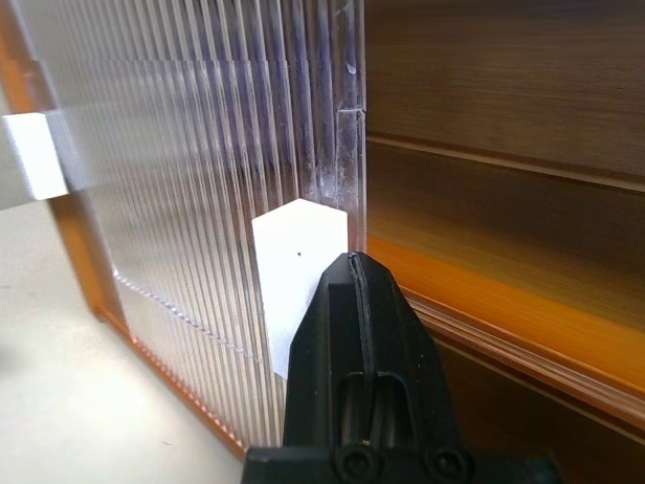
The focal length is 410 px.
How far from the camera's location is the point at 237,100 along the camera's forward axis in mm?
124

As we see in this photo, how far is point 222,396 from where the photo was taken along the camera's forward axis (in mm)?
198

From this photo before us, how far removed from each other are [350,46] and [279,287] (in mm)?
67

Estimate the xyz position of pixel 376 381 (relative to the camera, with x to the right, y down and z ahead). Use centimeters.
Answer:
(0.9, 2.4, 6.9)

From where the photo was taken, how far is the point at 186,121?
0.148 meters

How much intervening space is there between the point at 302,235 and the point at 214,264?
0.214ft

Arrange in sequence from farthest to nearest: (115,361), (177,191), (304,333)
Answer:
(115,361)
(177,191)
(304,333)

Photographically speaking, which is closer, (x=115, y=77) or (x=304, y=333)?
(x=304, y=333)

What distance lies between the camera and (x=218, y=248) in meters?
0.158

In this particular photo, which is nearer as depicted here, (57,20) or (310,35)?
(310,35)

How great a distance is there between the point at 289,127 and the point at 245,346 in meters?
0.096

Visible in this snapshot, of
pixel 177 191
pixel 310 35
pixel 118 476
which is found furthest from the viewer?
pixel 118 476

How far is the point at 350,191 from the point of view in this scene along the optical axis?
0.349ft

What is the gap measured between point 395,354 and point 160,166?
0.451 feet

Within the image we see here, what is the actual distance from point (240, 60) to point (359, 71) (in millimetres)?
41

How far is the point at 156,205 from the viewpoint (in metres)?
0.184

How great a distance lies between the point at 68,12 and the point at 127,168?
2.73 inches

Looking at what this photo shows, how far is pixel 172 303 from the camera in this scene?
207mm

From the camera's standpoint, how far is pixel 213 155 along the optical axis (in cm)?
14.2

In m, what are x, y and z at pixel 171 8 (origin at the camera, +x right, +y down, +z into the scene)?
(-0.051, -0.078, 0.137)

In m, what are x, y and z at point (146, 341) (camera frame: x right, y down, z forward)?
(-0.119, 0.067, 0.274)

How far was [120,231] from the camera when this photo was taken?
0.218m

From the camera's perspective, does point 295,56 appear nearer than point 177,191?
Yes
